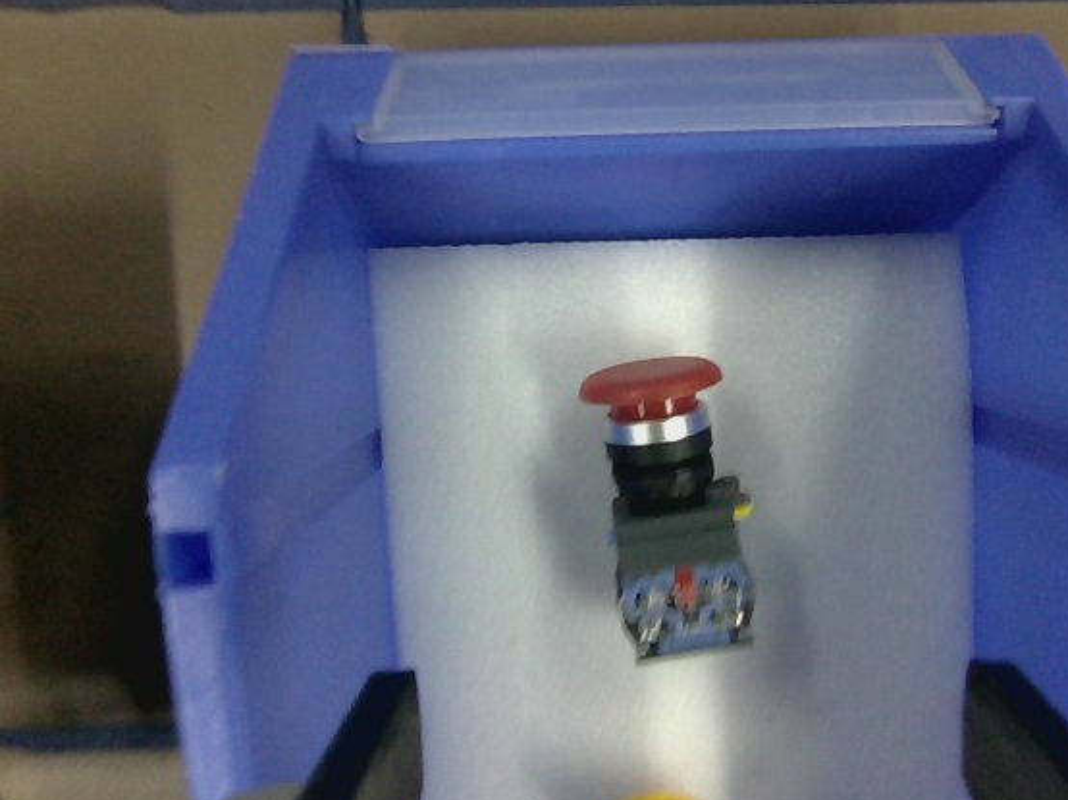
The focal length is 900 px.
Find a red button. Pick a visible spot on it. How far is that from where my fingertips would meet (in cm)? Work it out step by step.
Where the fingertips would meet: at (686, 687), depth ≈ 16.0 cm
Red button: at (652, 388), depth ≈ 23.4 cm
Forward = object depth − fingertip depth = 23.4 − 16.0 = 7.4 cm
Right of the fingertips ≈ -0.3 cm
Down from the fingertips ≈ -5.1 cm
Distance = √(forward² + right² + down²) = √(7.4² + (-0.3)² + (-5.1)²) = 9.0 cm
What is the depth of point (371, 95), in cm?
22.4
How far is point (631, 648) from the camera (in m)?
0.268
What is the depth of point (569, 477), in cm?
26.3
